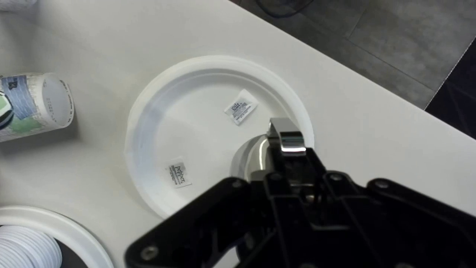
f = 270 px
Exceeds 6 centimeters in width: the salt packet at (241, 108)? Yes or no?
no
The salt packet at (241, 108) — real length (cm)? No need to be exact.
I'd guess 4 centimeters.
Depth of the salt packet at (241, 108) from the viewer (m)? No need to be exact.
Roughly 0.33 meters.
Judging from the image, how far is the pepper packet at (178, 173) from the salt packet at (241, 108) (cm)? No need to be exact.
Best guess: 12 centimeters.
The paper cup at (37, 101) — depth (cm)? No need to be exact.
Roughly 27 centimeters from the viewpoint.
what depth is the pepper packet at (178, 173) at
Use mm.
350 millimeters.
